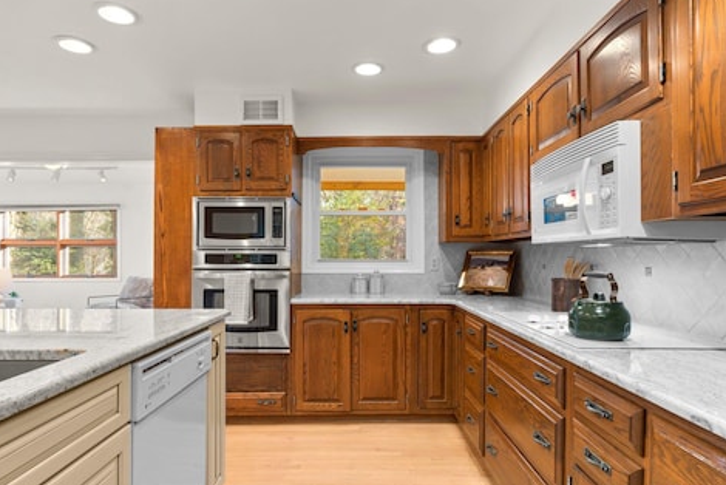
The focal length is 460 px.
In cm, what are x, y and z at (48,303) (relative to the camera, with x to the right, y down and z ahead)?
(-507, 99, 726)

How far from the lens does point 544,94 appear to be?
7.71 feet

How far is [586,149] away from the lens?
71.9 inches

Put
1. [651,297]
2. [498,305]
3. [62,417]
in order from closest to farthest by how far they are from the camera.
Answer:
[62,417]
[651,297]
[498,305]

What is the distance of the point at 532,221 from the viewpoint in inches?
95.9

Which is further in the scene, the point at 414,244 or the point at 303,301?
the point at 414,244

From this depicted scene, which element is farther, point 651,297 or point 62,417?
point 651,297

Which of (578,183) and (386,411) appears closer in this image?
(578,183)

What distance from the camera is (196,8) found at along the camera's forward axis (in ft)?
7.60

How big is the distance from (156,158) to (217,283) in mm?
1017

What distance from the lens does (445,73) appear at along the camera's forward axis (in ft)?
10.4

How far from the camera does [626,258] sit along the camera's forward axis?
2225 millimetres

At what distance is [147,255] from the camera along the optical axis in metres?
7.37

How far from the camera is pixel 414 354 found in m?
3.24

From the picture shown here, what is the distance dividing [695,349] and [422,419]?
218 centimetres

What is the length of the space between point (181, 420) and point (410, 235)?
264 centimetres

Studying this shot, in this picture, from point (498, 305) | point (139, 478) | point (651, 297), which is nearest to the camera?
point (139, 478)

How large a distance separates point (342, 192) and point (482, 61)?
5.13ft

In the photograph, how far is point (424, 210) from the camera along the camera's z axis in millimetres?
3890

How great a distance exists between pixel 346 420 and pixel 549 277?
68.7 inches

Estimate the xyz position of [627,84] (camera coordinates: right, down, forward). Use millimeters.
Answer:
(935, -557, 1647)

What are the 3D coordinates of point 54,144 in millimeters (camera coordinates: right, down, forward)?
(-2678, -848, 3962)

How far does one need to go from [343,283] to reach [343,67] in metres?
1.74
